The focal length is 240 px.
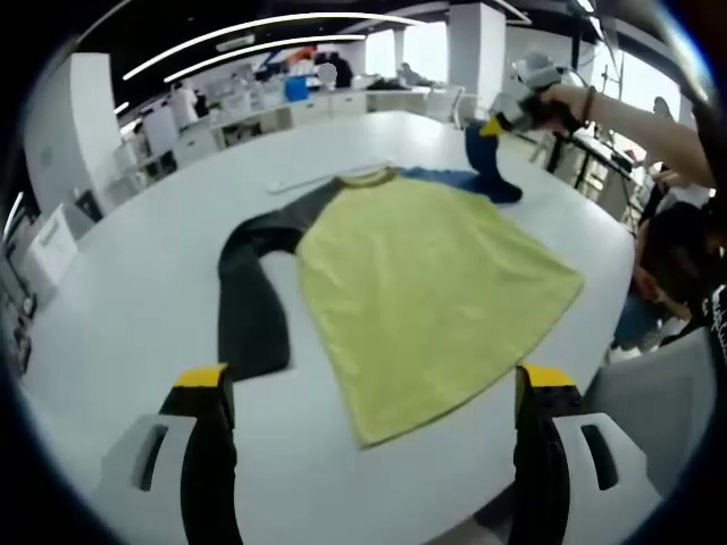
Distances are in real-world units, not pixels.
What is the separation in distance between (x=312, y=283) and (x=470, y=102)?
378.8cm

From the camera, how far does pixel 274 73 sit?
3.779 m

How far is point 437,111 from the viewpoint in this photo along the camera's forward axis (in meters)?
2.142

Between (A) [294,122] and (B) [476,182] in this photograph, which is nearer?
(B) [476,182]

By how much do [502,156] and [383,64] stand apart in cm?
570.2

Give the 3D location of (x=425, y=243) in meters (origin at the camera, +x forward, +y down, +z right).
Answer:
(0.323, -0.032, 0.073)

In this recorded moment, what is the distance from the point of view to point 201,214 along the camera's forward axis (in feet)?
1.383

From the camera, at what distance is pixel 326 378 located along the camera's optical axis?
0.203 meters

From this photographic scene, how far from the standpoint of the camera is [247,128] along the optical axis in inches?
137.06

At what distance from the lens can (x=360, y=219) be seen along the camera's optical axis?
0.363m

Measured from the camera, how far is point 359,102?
2.052 meters

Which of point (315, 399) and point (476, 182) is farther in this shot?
point (476, 182)

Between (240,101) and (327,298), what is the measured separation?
226.4 cm

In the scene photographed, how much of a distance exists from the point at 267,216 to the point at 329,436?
1.077 ft

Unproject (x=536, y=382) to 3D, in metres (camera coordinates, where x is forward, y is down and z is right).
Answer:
(0.078, 0.050, 0.072)

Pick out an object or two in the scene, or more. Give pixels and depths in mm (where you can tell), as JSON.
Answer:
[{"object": "yellow raglan shirt", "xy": [433, 284], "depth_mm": 275}, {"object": "white tabletop", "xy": [136, 307]}]

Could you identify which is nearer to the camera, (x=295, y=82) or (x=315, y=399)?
(x=315, y=399)

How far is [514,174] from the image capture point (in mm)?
518
